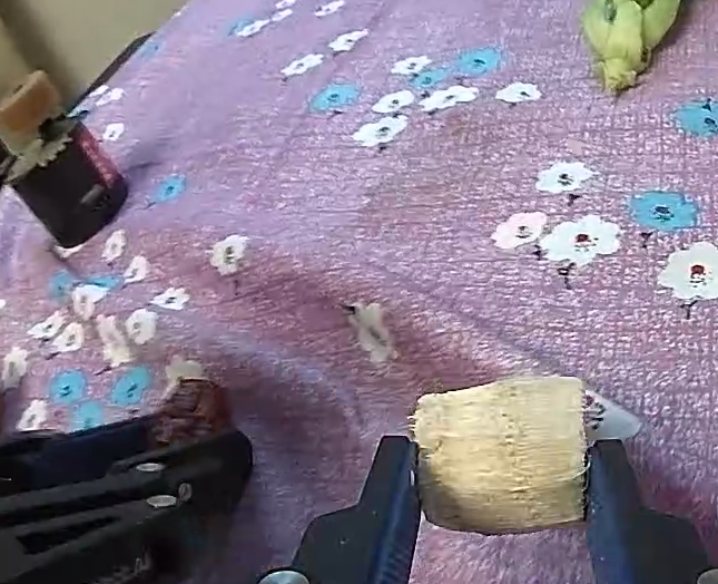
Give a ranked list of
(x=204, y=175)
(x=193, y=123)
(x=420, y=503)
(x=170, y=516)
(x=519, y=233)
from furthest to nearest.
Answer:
1. (x=193, y=123)
2. (x=204, y=175)
3. (x=519, y=233)
4. (x=170, y=516)
5. (x=420, y=503)

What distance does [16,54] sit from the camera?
173.9cm

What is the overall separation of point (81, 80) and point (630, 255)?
6.885ft

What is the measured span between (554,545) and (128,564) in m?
0.100

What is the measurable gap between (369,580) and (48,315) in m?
0.301

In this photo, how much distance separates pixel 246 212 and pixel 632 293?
0.181 meters

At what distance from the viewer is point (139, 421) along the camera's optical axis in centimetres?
22.3

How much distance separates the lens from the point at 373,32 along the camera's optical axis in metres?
0.392

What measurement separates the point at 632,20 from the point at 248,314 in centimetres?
19.9

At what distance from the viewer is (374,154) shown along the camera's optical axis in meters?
0.304

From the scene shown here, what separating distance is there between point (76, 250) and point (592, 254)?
0.289 m

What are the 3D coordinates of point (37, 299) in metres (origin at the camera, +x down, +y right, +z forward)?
(0.004, -0.179, 0.349)

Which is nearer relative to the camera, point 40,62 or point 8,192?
point 8,192

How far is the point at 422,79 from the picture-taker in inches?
13.23

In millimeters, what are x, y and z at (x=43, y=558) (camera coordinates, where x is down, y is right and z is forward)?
(49, -61, 113)

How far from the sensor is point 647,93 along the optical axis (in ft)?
0.844

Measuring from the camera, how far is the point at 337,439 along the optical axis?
0.207m

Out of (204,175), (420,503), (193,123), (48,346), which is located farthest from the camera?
(193,123)

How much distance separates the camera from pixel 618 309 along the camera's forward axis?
19.4cm

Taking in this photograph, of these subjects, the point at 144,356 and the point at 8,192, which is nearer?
the point at 144,356

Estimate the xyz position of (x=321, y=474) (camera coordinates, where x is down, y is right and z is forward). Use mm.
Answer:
(54, -12, 201)

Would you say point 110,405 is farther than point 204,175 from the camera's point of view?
No

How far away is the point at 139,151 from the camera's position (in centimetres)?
42.4
